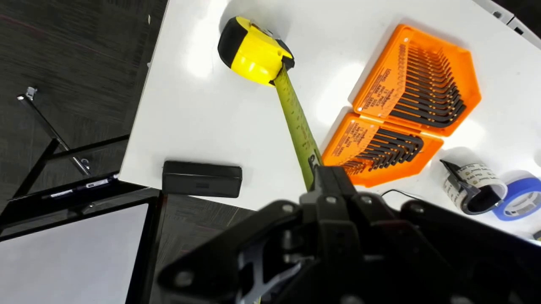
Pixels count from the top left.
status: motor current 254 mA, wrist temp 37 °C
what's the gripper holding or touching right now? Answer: it looks to be at the end of the tape measure's yellow blade, though the gripper hides the exact contact.
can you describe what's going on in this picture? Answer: a black robot gripper is reaching over a white table with a yellow and black tape measure pulled partly out. there's also an open orange case of hex keys, a couple of rolls of tape and a black rectangular object on the table. the floor off to the left is dark, with a black-framed white panel on that side.
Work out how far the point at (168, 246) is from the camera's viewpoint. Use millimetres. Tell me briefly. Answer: The camera is 2185 millimetres from the point at (168, 246).
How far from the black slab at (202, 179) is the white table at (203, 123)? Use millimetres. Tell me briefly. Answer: Roughly 92 millimetres.
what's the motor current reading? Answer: the motor current is 254 mA.
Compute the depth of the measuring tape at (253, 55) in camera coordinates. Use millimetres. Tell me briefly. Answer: That's 326 millimetres.
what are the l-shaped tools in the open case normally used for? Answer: turning hex socket screws
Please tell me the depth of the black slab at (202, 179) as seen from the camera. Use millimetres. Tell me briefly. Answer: 487 millimetres or so.
